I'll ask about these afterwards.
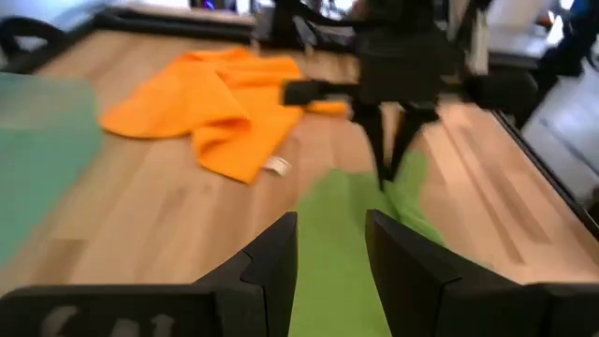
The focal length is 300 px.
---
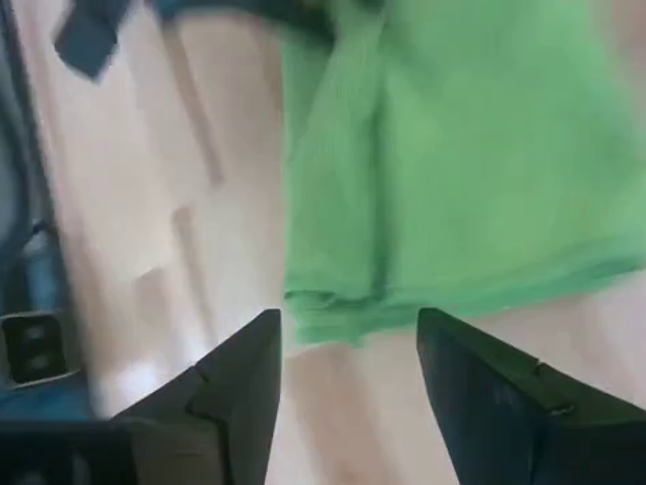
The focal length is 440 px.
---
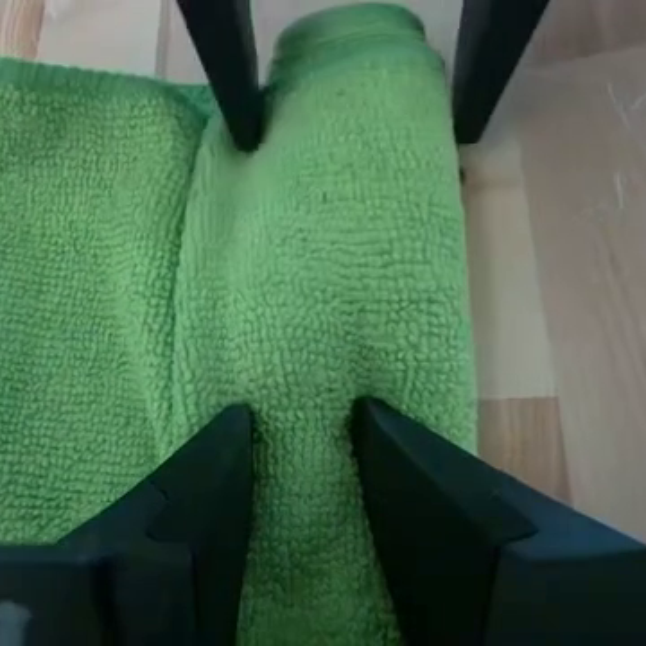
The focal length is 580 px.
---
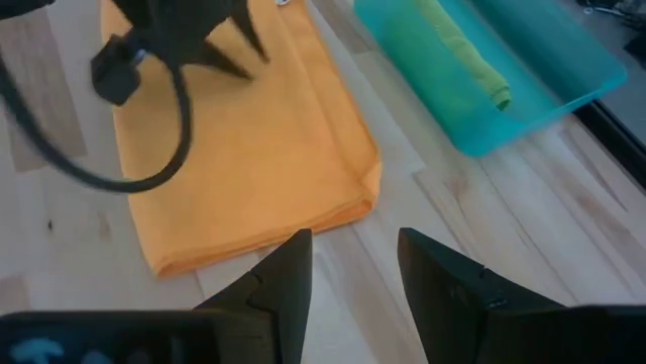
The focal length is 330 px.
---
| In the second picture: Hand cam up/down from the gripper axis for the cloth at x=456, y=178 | Up |
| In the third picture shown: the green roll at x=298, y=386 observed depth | 101 mm |
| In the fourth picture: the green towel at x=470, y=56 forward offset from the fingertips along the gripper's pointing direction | 222 mm |
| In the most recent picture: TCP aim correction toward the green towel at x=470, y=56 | 123 mm right; 60 mm up |
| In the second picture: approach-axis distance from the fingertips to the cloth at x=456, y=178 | 81 mm |
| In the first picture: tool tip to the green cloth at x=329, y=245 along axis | 142 mm |
